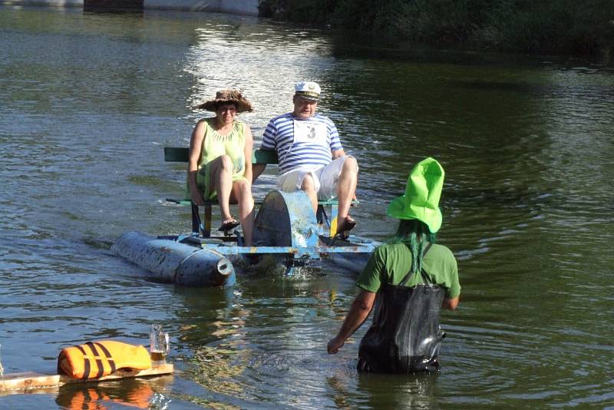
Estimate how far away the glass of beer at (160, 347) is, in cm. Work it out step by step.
Opposite edges: (159, 324), (158, 365)
Actual size: about 24.4 cm
Size in pixels = sqrt((159 - 158)^2 + (365 - 324)^2) = 41 px
Focal length: about 2110 px
Distance from the camera = focal length * actual size / size in pixels = 2110 * 24.4 / 41 = 1255.7 cm
